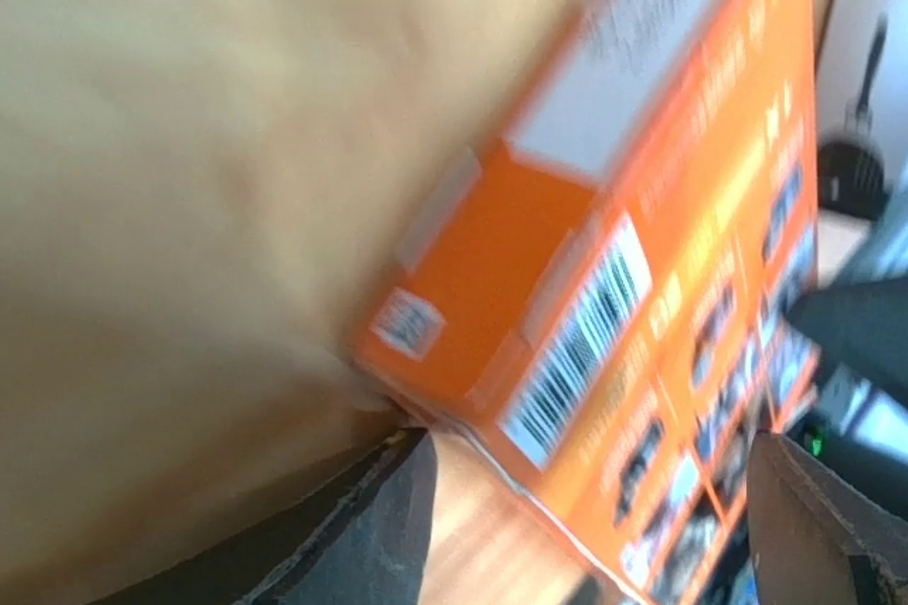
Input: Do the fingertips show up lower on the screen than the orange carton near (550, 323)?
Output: Yes.
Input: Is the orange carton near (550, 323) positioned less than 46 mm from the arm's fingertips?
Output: Yes.
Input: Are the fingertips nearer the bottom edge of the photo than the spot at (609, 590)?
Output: No.
